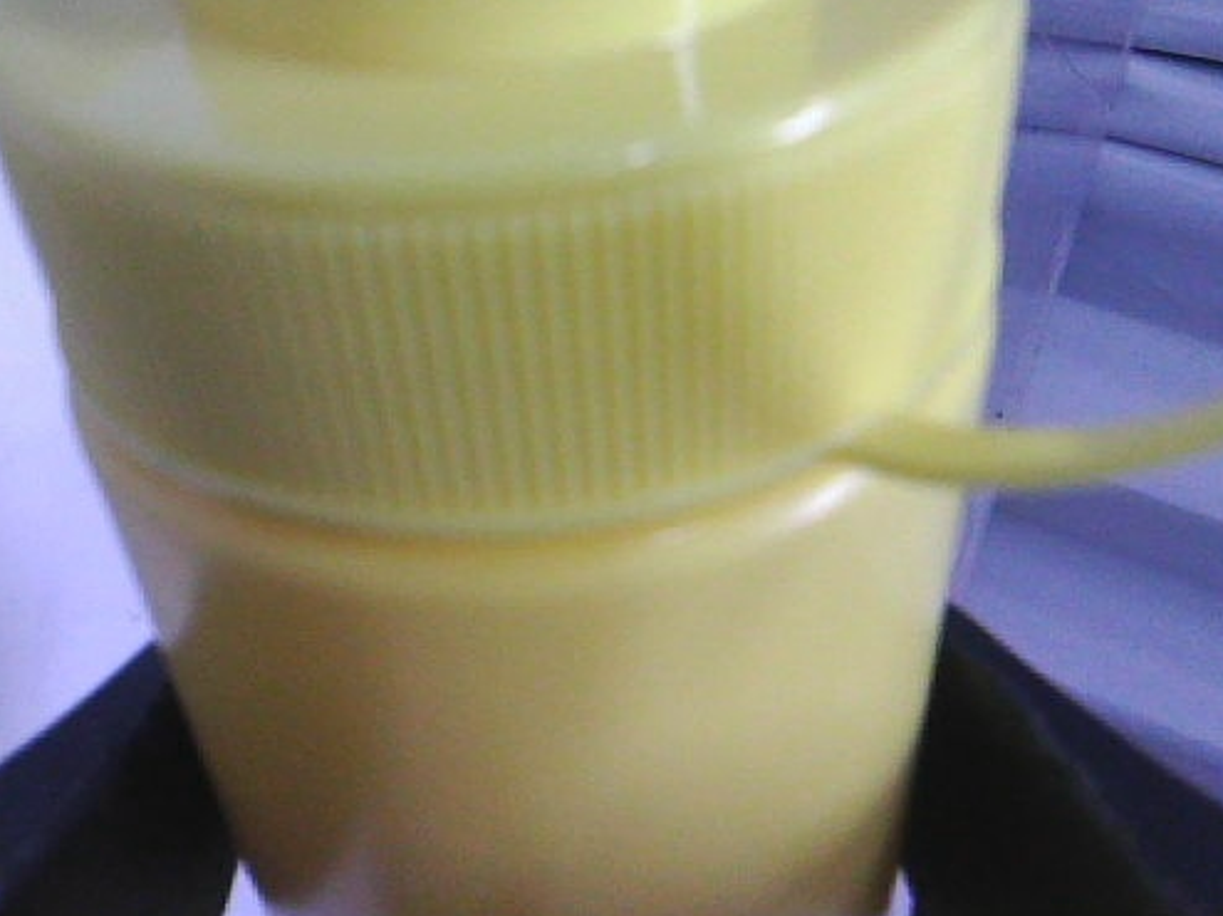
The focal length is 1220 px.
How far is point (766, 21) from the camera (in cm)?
6.8
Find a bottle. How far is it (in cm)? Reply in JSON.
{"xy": [506, 167], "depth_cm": 5.4}
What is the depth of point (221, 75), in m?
0.063
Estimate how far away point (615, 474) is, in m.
0.061
